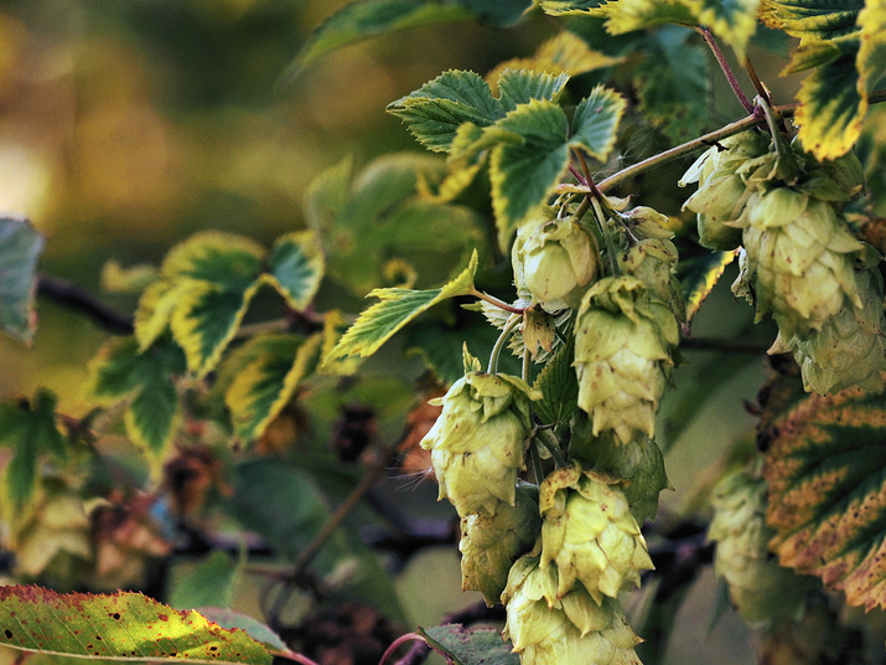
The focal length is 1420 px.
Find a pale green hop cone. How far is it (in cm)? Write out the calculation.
Pixel: (623, 356)
Opposite edges: (623, 277), (623, 441)
Size in pixels = 441 - 277 = 164 px
Actual size ≈ 3.1 cm
Depth = focal length * actual size / size in pixels = 1420 * 3.1 / 164 = 26.8 cm
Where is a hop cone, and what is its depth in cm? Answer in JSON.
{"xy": [573, 654], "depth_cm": 28.0}
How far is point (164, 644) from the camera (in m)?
0.314
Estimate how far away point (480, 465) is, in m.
0.272
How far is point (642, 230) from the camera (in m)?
0.292
